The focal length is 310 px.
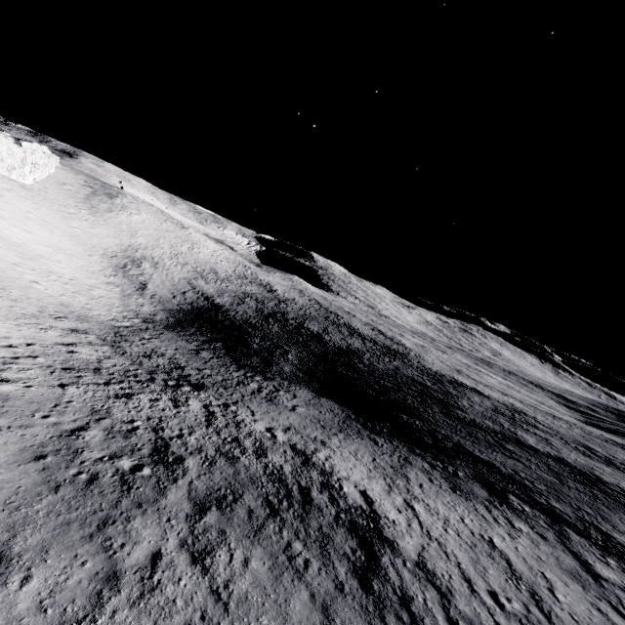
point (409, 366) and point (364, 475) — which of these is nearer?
point (364, 475)

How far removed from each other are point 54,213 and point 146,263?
18.1 meters

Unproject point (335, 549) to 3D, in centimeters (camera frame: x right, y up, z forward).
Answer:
(88, -905, 1195)

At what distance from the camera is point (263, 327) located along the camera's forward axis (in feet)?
213

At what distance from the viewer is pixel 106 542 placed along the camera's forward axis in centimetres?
877

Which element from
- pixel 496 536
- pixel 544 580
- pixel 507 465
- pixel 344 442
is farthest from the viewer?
pixel 507 465

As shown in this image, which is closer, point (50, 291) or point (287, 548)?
point (287, 548)

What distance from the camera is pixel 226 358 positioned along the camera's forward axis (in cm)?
4247

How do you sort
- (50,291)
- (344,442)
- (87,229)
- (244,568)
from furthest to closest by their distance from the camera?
(87,229) → (50,291) → (344,442) → (244,568)

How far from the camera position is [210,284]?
7831cm

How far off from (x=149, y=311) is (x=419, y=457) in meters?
48.5

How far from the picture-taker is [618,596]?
14984 mm

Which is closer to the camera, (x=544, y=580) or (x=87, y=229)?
(x=544, y=580)

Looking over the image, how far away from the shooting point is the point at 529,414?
58.6 meters

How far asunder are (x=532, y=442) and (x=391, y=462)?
90.8 feet

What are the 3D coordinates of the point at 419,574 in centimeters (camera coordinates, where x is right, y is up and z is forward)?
(415, -1017, 1212)

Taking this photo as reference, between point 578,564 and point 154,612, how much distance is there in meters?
21.2

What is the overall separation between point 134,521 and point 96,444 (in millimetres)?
4932

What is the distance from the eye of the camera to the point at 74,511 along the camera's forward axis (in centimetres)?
941

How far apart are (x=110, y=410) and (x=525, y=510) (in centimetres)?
2736

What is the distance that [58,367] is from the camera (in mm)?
20203

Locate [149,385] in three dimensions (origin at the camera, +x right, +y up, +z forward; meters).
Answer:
(-12.41, -5.55, 23.84)

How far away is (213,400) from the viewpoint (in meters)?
25.4
